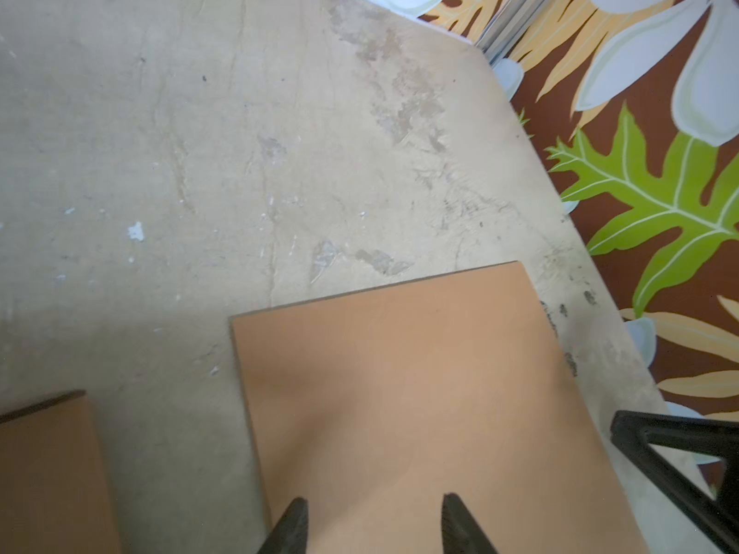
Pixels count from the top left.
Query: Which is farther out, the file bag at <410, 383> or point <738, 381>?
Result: point <738, 381>
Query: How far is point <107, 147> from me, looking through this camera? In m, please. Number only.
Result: 0.143
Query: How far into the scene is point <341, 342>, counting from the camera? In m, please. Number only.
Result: 0.163
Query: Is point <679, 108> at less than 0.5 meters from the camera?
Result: yep
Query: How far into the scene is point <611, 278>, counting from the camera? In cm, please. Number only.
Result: 38.6
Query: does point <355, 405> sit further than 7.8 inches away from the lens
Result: nope
